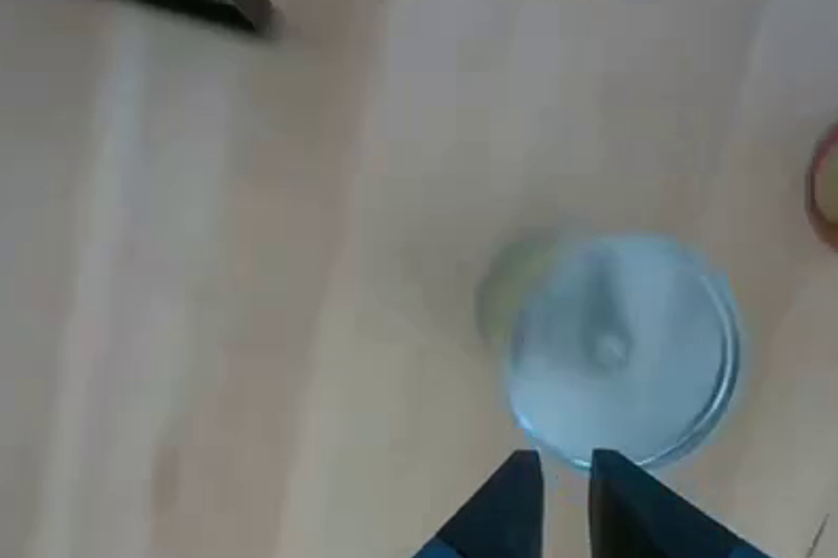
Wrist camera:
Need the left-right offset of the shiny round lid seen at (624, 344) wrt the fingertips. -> Right: 0.9 inches.
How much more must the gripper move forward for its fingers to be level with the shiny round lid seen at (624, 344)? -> 2.7 inches.
